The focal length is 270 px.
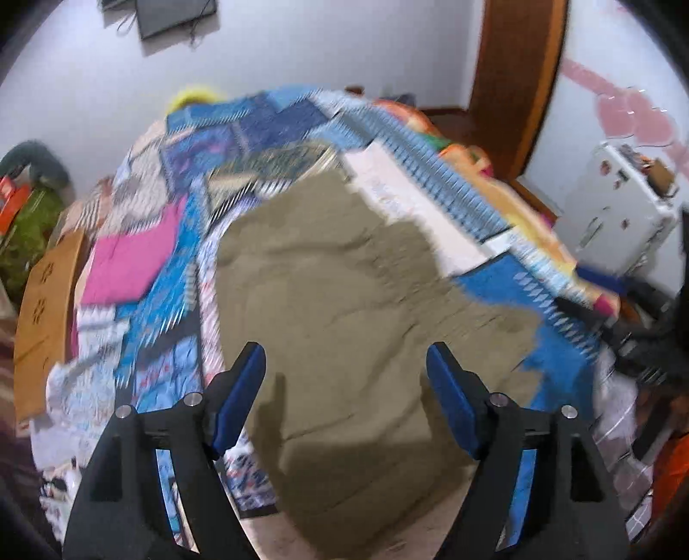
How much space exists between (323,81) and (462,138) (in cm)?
107.9

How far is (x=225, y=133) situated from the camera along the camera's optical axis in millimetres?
530

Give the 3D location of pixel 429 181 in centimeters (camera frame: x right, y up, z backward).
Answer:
(13.5, 15.7, -39.7)

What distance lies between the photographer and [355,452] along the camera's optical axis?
0.118 m

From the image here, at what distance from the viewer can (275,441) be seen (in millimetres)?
126

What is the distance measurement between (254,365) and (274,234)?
162 millimetres

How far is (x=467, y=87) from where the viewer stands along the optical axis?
67.99 inches

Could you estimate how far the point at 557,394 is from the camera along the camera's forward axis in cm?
16.0

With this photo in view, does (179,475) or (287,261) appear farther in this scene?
(287,261)

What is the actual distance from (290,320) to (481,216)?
318mm

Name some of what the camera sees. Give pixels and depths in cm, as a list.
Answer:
- pants (345,302): 18.0 cm

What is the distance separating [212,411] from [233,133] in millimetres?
658

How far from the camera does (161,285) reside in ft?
0.873

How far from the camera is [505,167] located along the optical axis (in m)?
1.420

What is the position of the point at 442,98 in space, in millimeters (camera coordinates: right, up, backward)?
(839, 1563, -1807)

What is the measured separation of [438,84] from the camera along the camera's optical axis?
167.0cm

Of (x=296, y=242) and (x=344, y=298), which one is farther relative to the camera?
(x=296, y=242)
